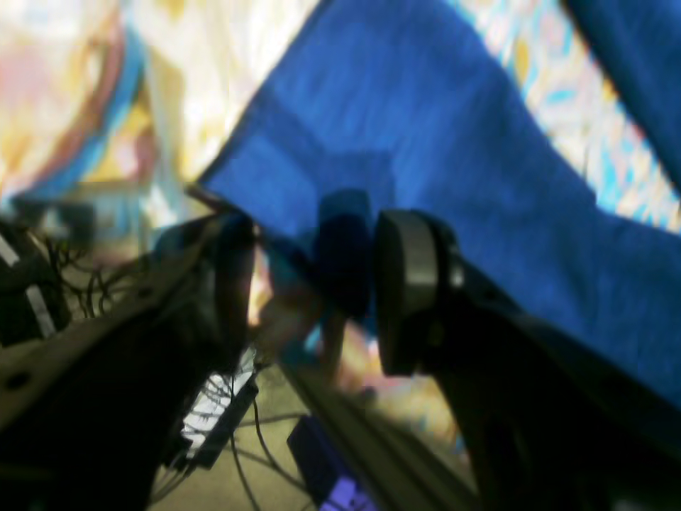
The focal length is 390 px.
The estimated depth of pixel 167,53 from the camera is 10cm.
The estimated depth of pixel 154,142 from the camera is 10cm.
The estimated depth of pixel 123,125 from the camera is 10cm.
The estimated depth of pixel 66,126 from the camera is 9cm.
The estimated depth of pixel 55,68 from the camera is 9cm.
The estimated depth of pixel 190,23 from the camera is 10cm.
